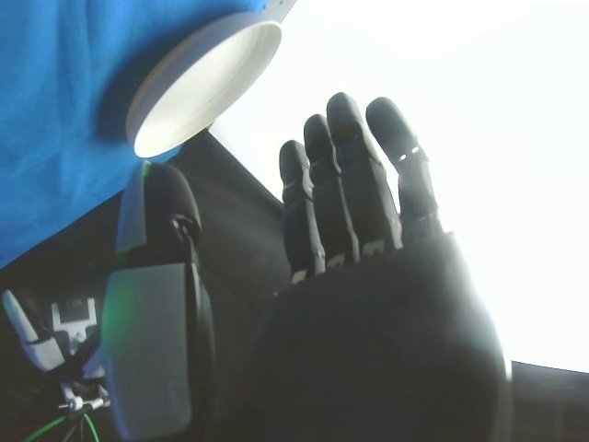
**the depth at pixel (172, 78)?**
229 millimeters.

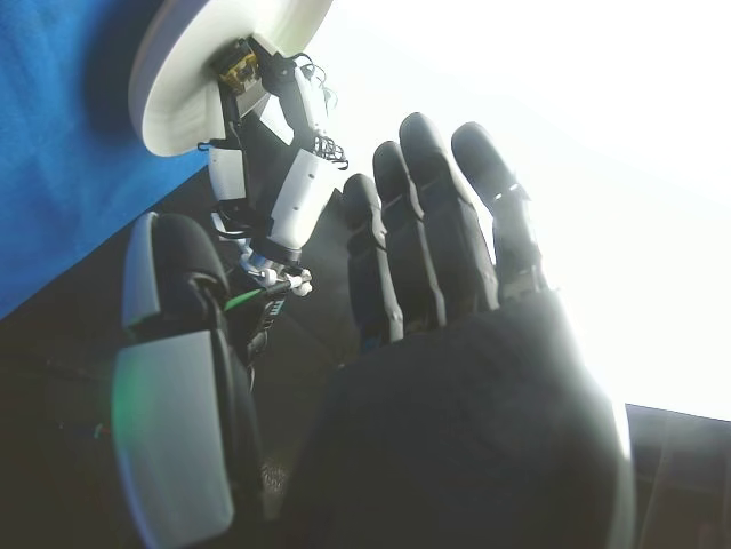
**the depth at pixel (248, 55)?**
299 millimeters.

